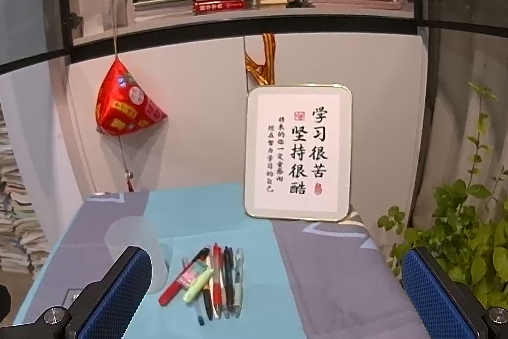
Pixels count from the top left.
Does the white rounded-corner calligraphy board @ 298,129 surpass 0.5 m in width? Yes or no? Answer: no
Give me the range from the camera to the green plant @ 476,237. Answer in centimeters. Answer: 59.4
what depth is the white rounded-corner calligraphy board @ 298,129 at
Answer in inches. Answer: 22.1
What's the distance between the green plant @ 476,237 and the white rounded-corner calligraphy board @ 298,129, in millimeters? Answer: 476
